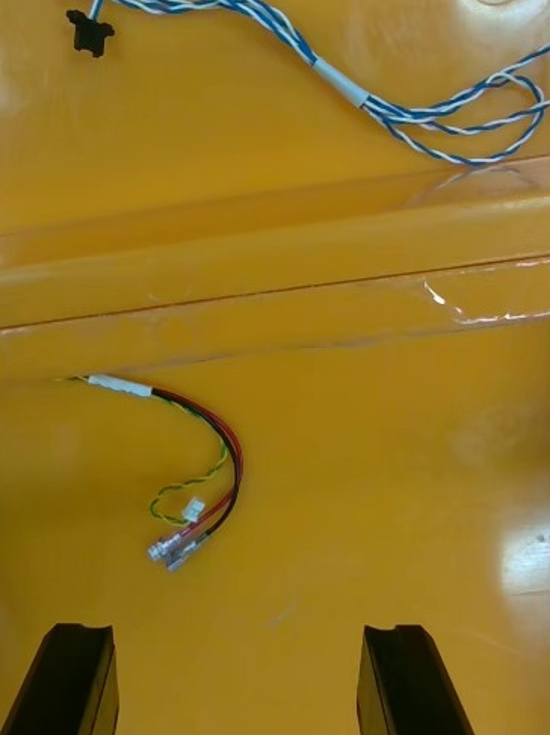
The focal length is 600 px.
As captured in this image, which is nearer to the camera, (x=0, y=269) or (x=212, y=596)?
(x=0, y=269)

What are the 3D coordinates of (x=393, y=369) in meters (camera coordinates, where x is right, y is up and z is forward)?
(0.043, -0.001, 0.223)

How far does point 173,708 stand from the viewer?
27.8 cm

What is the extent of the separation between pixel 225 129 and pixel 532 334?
5.13 inches

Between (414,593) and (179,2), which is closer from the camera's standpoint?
(179,2)

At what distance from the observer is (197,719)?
0.28 meters

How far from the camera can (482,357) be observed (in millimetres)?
222

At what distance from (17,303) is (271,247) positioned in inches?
2.63

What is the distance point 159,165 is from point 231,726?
25.2 cm

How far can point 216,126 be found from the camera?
193 mm

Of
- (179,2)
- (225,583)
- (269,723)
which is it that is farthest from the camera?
(269,723)

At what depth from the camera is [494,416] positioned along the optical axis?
0.23 metres

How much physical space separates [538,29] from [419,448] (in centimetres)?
14.6

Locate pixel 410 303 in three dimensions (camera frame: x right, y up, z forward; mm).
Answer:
(34, 16, 151)

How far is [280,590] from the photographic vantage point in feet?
0.84

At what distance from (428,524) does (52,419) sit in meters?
0.15

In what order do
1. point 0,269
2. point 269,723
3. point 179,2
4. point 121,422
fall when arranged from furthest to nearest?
point 269,723
point 121,422
point 179,2
point 0,269

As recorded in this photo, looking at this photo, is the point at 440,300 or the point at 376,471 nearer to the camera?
the point at 440,300

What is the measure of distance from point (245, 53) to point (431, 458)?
0.16 meters

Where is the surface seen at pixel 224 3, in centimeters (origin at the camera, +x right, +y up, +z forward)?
(-1.6, 11.2, 17.9)

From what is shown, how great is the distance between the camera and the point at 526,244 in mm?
146

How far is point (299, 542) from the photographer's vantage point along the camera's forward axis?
0.25 m

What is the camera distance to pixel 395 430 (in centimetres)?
23.1
